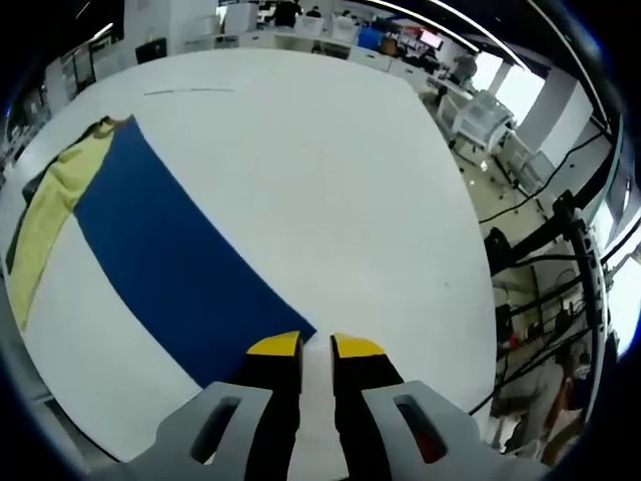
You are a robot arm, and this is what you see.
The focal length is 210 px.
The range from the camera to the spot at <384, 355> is 8.1 centimetres.
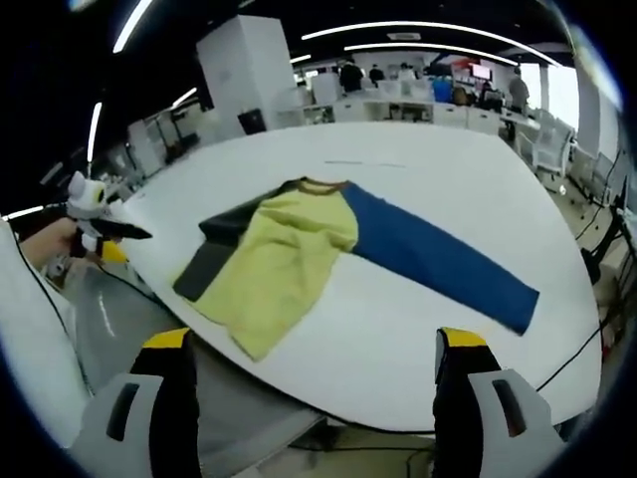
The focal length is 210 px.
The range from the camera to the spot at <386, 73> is 449.4 centimetres.
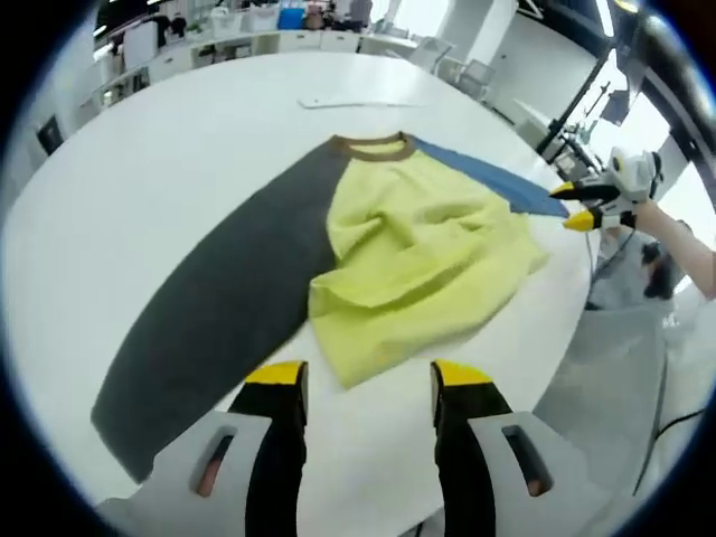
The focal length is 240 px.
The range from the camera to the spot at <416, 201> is 25.4 centimetres.
